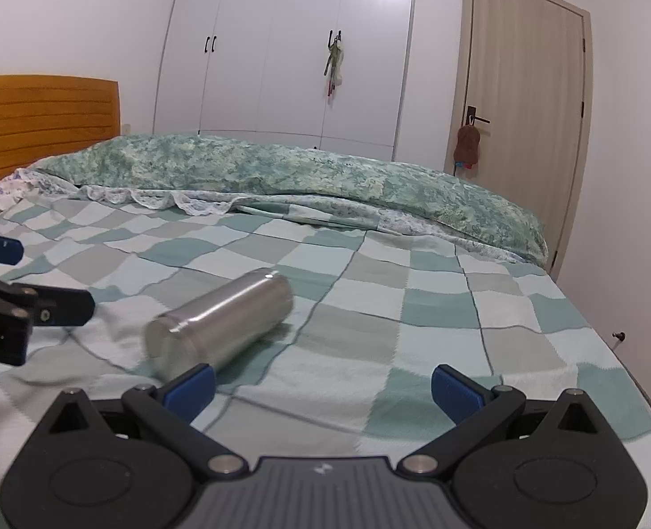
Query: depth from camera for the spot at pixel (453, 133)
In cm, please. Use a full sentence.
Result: Measured from the camera, the spot at pixel (453, 133) is 173.0 centimeters away.
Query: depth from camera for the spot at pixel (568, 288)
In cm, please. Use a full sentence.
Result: Measured from the camera, the spot at pixel (568, 288) is 167.9 centimeters away.
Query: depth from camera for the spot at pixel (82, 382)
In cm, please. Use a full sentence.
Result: Measured from the camera, the spot at pixel (82, 382) is 20.0 centimeters away.
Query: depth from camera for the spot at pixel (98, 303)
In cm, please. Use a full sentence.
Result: Measured from the camera, the spot at pixel (98, 303) is 29.4 centimeters away.
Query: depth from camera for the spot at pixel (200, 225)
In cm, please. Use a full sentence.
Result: Measured from the camera, the spot at pixel (200, 225) is 63.1 centimeters away.
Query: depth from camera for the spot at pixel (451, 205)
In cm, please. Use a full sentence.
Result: Measured from the camera, the spot at pixel (451, 205) is 74.7 centimeters away.
